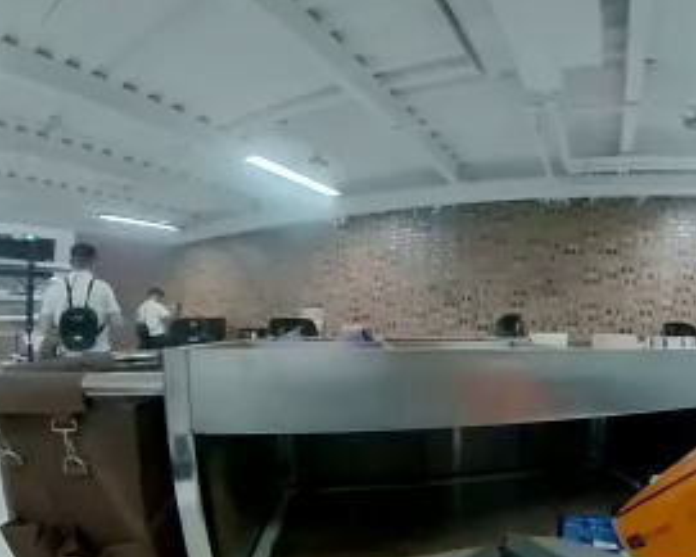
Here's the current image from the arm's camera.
the surface at (273, 268) depth estimate:
5.52 m.
the surface at (445, 96) depth estimate:
3.00 m.
the surface at (435, 370) depth estimate:
0.36 m.
the surface at (635, 522) depth estimate:
0.15 m.
the surface at (350, 47) depth estimate:
2.59 m.
the surface at (237, 265) depth estimate:
5.92 m.
range the surface at (350, 47) to the surface at (273, 268):
3.38 m.
